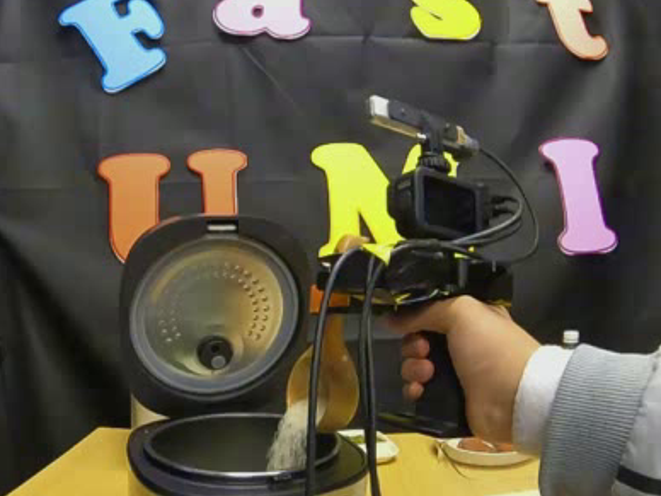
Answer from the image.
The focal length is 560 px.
Let me know how far beyond the raised lid at pixel (213, 307) point (414, 80) sits along the viewing direction. In mm, please. No need to be exact. Leave out the unit. 645
Determine whether point (341, 111) or point (414, 200) is closer to the camera. point (414, 200)
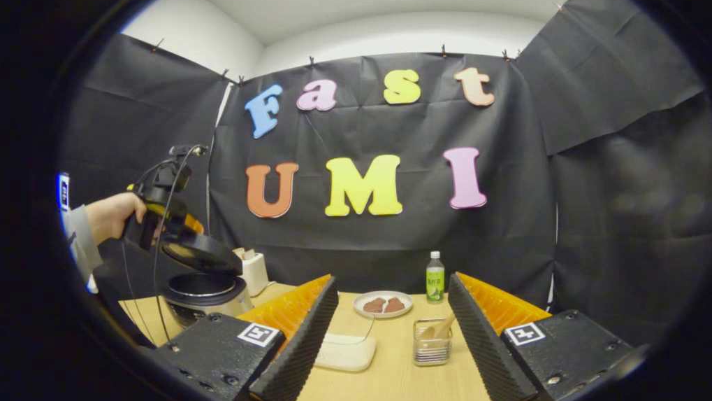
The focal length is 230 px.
Let me know how far beyond point (501, 339) the rice box at pixel (346, 352) sits along the viewing direction. In mm, please. No need to be exact. Leave out the unit. 314
Determine whether point (397, 155) or the holder at pixel (432, 342) is closer to the camera. holder at pixel (432, 342)
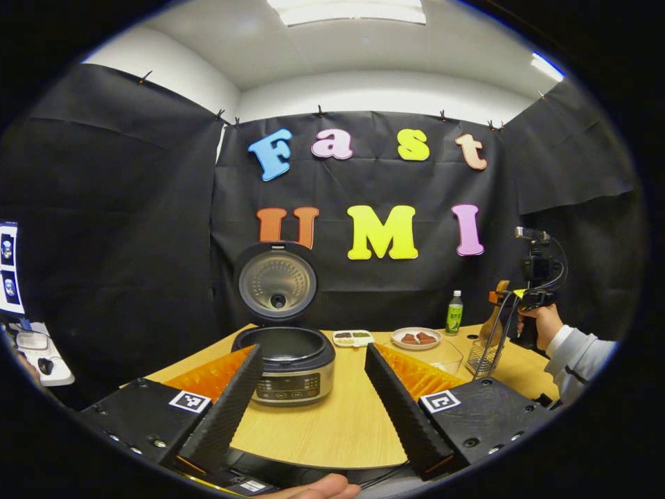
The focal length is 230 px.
Let me know how far beyond the rice cooker at pixel (294, 374) the divided snack dish at pixel (353, 338) sits along the viewing direction. In mm, please. No need to be exact. Leave out the unit. 451
Determine whether the green bottle at pixel (454, 313) or point (346, 116) is closer to the camera. green bottle at pixel (454, 313)
